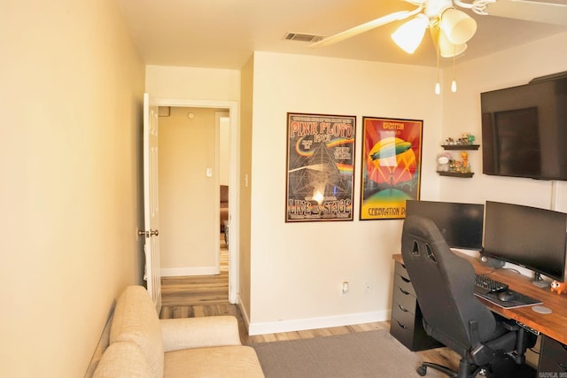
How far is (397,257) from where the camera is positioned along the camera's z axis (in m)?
3.32

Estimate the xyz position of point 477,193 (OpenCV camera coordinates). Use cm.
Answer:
(169, 4, 334)

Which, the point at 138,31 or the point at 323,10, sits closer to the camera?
the point at 323,10

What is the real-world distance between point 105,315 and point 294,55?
8.14 ft

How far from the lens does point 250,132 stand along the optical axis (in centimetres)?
339

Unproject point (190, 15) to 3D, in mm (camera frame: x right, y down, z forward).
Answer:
(-589, -1105, 2443)

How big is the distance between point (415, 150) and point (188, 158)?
110 inches

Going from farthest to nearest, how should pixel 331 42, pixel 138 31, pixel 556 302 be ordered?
pixel 138 31
pixel 556 302
pixel 331 42

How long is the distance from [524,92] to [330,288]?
2.23 m

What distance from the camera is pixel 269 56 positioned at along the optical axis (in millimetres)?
3275

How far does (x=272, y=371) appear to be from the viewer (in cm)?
283

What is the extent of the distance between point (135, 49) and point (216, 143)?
2.09 m

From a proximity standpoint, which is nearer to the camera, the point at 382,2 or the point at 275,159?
the point at 382,2

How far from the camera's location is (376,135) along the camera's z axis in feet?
11.8

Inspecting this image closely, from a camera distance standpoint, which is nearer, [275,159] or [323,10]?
[323,10]

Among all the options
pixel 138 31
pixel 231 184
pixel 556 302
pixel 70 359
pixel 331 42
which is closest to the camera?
pixel 70 359

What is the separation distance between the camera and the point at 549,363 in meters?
2.04

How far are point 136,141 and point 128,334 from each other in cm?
194

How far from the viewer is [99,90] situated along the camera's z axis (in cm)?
189

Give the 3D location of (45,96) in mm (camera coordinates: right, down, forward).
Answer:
(-725, -281, 1170)

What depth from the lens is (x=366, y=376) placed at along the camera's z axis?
278 cm

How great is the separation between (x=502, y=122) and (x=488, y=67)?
25.0 inches

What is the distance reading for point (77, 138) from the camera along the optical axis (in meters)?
1.51
